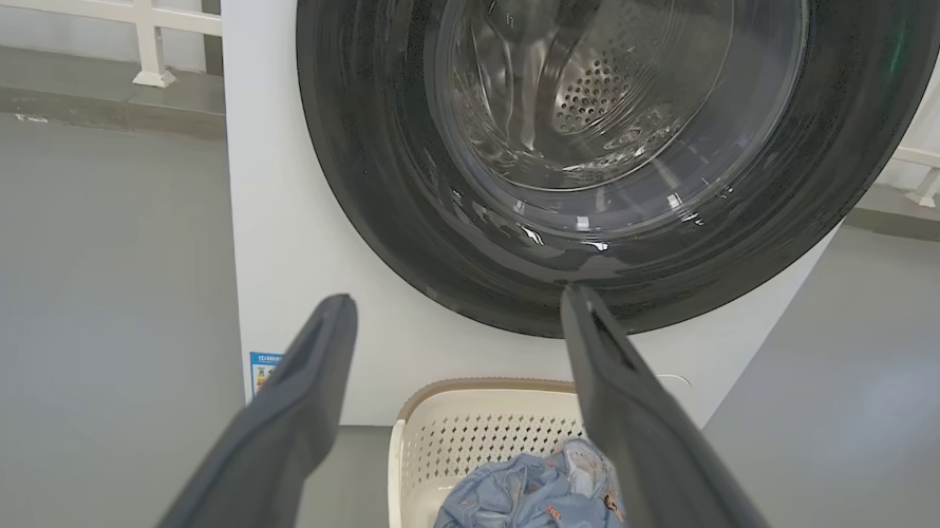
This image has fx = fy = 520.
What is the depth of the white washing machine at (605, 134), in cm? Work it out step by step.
True size ≈ 52.7 cm
Edge pixels: (228, 134), (901, 134)
Size in pixels = 901 − 228 = 673 px
Depth = focal length × true size ÷ size in pixels = 520 × 52.7 ÷ 673 = 40.7 cm
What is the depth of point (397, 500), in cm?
40.3
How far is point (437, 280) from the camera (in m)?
0.450
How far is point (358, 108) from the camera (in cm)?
36.9
